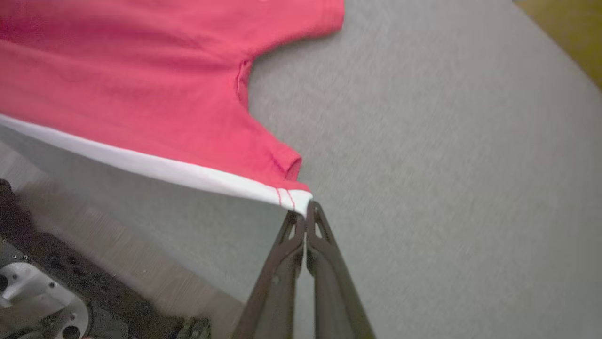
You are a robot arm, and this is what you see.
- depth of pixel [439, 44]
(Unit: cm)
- Maybe 28.2 centimeters.
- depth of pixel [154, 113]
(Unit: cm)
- Maybe 19.5 centimeters.
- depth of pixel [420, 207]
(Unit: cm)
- Maybe 24.5 centimeters.
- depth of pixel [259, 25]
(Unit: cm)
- Maybe 21.6 centimeters.
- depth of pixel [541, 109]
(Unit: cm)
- Maybe 32.2 centimeters.
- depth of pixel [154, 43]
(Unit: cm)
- Maybe 19.5 centimeters.
